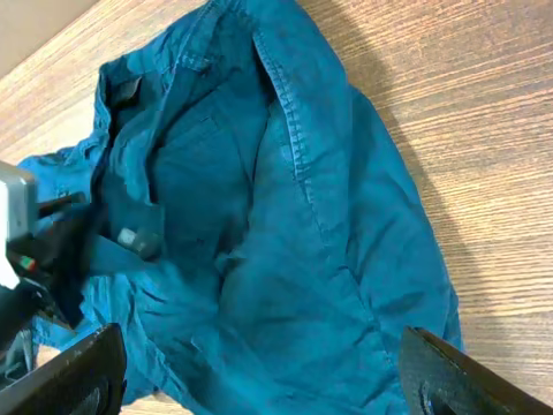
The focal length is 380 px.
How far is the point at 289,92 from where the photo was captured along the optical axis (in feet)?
0.812

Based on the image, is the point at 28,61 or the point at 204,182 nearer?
the point at 204,182

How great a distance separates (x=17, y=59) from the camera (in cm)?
49.8

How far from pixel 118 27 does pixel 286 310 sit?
361 millimetres

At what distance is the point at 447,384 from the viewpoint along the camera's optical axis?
0.073 metres

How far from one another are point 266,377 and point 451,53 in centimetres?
26.3

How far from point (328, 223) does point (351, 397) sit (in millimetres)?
122

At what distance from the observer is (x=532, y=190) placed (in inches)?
9.50

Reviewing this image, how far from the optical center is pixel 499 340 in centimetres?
25.6

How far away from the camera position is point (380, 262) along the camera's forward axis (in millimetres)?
247

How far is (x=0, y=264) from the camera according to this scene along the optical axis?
229 millimetres

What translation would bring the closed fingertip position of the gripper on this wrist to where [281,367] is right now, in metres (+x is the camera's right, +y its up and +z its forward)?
(0.005, -0.079, 0.171)

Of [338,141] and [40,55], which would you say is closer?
[338,141]

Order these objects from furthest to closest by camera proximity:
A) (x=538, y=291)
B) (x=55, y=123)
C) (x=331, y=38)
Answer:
1. (x=55, y=123)
2. (x=331, y=38)
3. (x=538, y=291)

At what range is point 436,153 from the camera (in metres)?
0.267

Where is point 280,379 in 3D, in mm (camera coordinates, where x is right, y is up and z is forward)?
(3, -123, 267)

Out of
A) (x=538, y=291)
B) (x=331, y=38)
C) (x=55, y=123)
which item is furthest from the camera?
(x=55, y=123)

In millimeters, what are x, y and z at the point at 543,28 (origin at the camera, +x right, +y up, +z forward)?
(166, 112, 233)

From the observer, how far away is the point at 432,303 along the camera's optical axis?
238mm

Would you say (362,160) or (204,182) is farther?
(204,182)

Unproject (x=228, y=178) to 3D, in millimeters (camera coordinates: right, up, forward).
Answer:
(-38, 23, 294)

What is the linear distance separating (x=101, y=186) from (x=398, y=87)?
0.235 metres

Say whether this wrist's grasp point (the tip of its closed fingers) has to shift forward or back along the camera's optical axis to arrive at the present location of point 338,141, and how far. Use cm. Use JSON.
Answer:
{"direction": "forward", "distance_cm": 15.3}

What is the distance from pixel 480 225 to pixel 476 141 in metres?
0.057

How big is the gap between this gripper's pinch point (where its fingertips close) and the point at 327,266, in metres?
0.164

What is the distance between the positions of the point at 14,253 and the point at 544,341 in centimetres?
34.4

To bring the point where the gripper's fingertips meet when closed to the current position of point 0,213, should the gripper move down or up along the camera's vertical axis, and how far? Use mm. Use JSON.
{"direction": "up", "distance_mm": 31}
